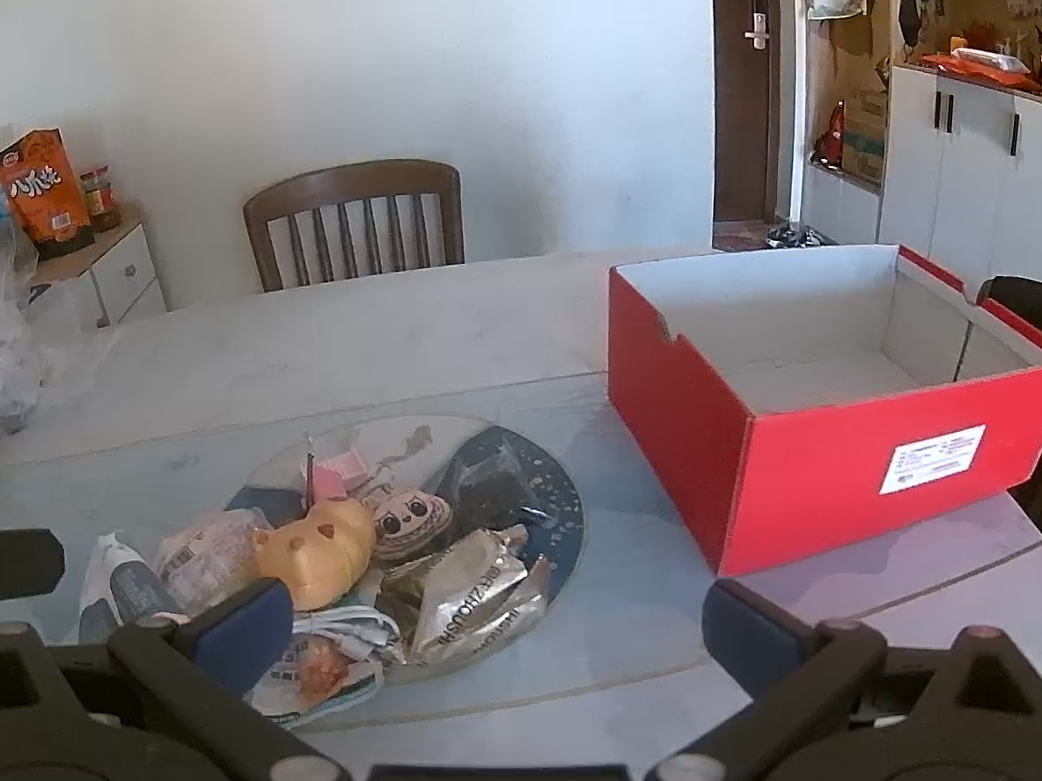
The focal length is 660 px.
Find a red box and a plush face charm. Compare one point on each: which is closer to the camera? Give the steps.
Red box: at (781, 389), depth ~ 50.0 cm
Plush face charm: at (321, 555), depth ~ 30.7 cm
Depths: 30.7 < 50.0
Closer: plush face charm
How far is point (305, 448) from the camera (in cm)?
48.8
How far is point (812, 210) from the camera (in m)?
2.83
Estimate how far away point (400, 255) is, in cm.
138.3
